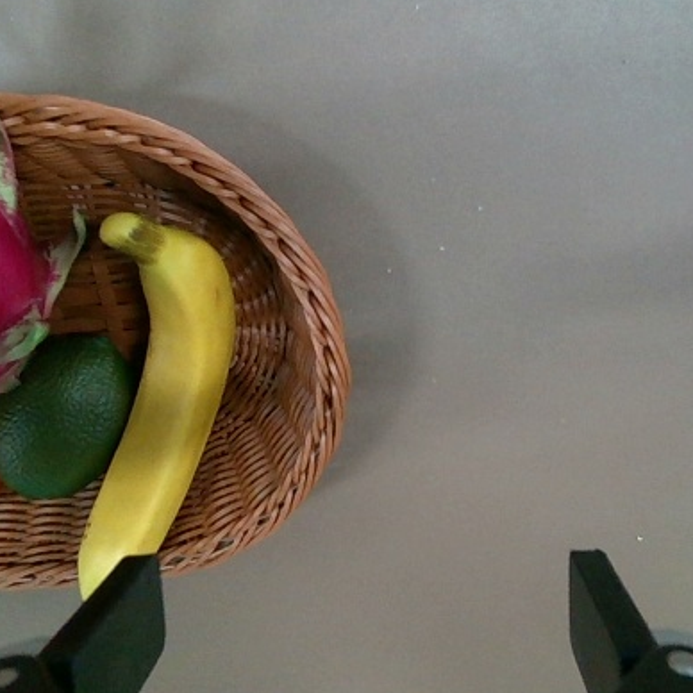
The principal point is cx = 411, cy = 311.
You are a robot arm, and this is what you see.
camera frame is x right, y up, z forward. where is the banana, in cm?
[-10.0, 1.3, 30.9]
